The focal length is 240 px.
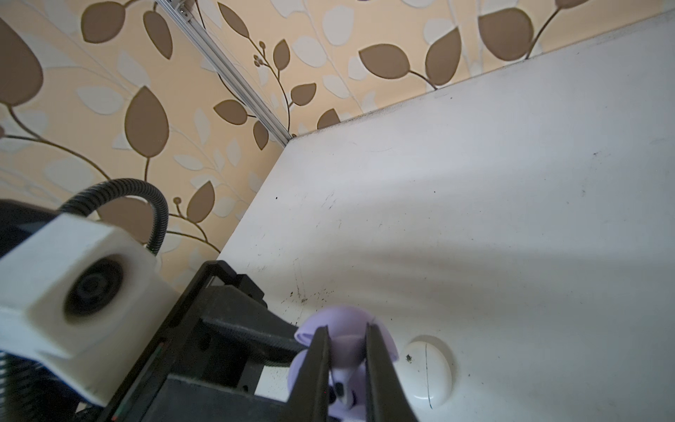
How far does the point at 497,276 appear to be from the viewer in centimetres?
24.4

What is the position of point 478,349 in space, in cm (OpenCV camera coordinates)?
(12.2, 12.5, 21.9)

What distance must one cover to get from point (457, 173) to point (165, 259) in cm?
66.3

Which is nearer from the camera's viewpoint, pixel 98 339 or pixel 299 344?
pixel 98 339

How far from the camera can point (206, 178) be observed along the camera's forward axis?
2.126ft

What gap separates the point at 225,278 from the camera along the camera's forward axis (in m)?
0.161

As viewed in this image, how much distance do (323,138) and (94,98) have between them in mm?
486

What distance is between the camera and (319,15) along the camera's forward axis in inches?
19.78

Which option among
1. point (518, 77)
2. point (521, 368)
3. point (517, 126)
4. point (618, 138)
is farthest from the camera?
point (518, 77)

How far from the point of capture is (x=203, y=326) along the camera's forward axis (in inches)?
5.03

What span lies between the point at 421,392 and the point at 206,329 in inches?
7.29

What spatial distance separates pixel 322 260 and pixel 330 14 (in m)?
0.470

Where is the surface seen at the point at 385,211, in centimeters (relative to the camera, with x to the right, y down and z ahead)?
(6.4, 1.0, 37.8)

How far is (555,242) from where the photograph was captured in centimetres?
23.4

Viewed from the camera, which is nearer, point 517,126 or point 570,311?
point 570,311

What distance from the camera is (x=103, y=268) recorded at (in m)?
0.083

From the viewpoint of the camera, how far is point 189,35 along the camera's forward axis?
619mm
